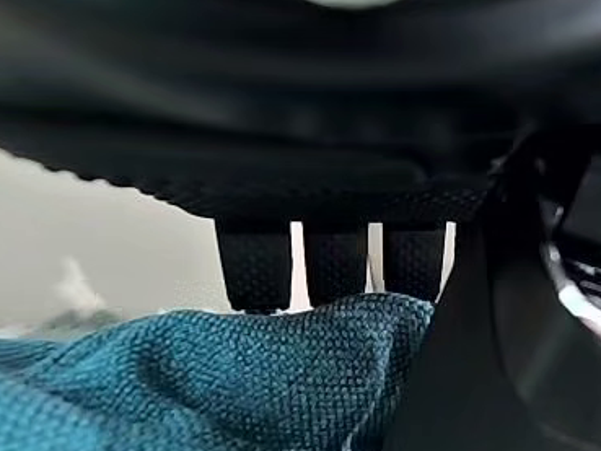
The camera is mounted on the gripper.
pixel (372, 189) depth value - 7.3 centimeters.
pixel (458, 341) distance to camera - 6.7 centimeters.
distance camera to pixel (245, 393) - 8.4 centimeters.
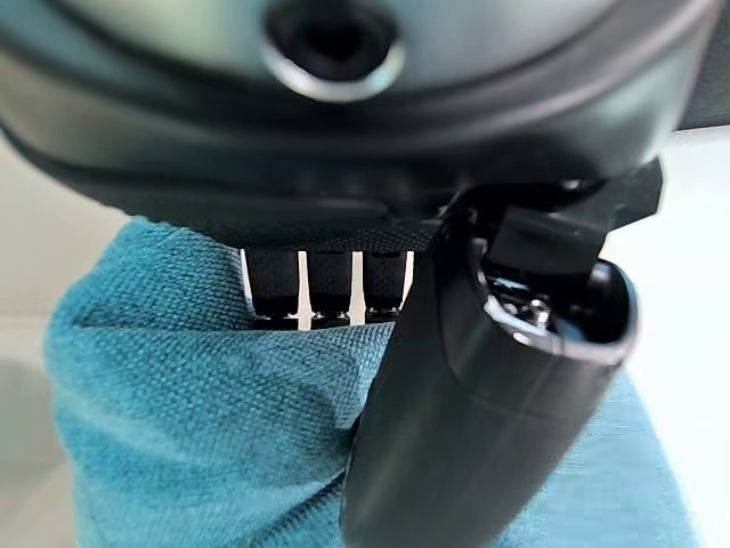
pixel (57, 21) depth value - 3.9 centimeters.
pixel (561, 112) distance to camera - 5.0 centimeters.
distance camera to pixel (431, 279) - 7.2 centimeters.
